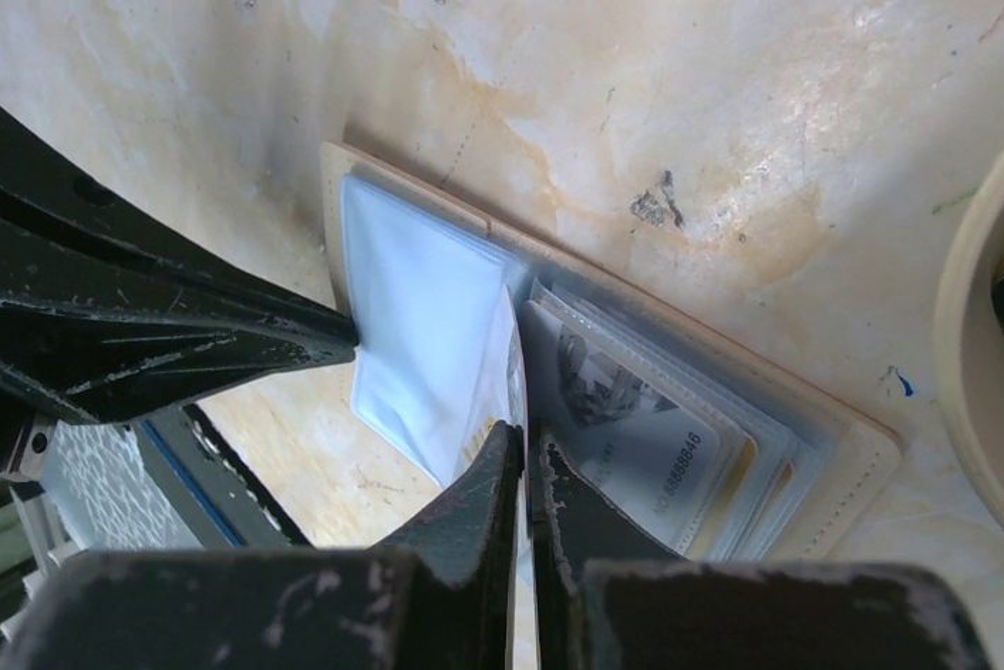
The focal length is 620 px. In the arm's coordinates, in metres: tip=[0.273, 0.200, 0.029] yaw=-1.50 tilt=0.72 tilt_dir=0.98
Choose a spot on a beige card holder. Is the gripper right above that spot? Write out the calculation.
Beige card holder: pixel (865, 458)
Where the gripper would land: (570, 397)
Error right in the image ≈ 0.070 m
Error up in the image ≈ 0.012 m, after correcting for the viewing angle (in raw pixels, the point is below the landing spot)
Image right, in the arm's axes = (cos(yaw), sin(yaw)) = (cos(-1.50), sin(-1.50)) = (0.071, -0.997)
Image up, in the arm's axes = (-sin(yaw), cos(yaw)) = (0.997, 0.071)
Move = error right × image right + error up × image up = 0.070 × (0.071, -0.997) + 0.012 × (0.997, 0.071) = (0.017, -0.069) m
New position = tip + move = (0.273, 0.200) + (0.017, -0.069) = (0.290, 0.131) m
Distance to move = √(0.017² + (-0.069)²) = 0.071 m
Lined up (within 0.02 m)? 0.071 ≥ 0.02, so no
